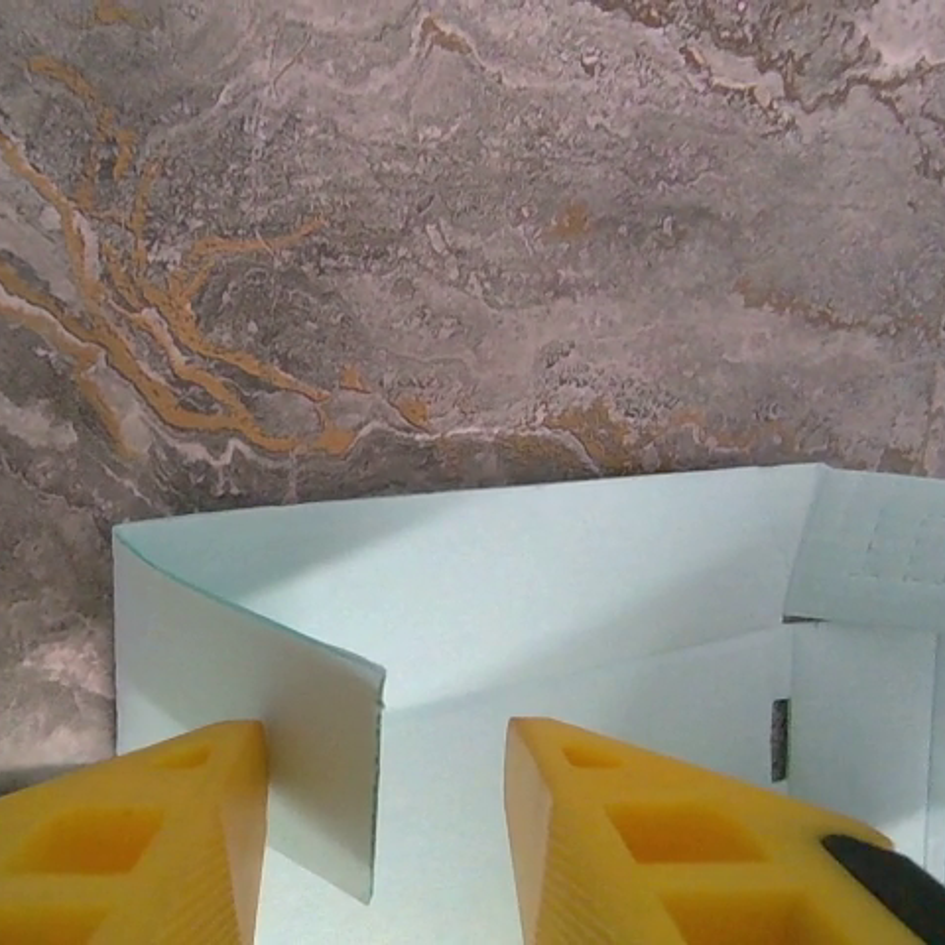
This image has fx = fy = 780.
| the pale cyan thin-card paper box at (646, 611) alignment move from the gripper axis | 2.1 inches to the right, 0.8 inches down. |
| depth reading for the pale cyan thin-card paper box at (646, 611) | 6.2 inches. |
